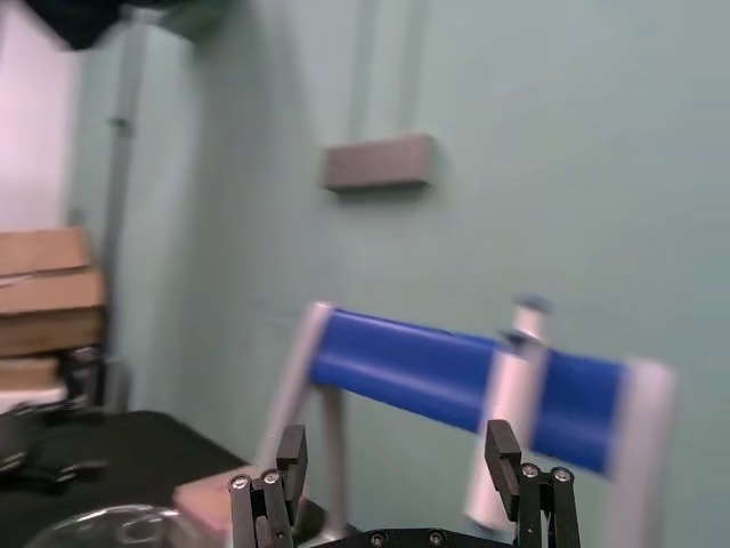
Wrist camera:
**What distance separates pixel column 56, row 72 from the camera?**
222.2 centimetres

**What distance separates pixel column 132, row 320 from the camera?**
168.0 centimetres

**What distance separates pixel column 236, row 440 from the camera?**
119.4 centimetres

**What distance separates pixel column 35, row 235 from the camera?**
160.9 centimetres

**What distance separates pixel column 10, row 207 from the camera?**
214.6 centimetres

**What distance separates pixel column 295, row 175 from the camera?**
109.2 centimetres

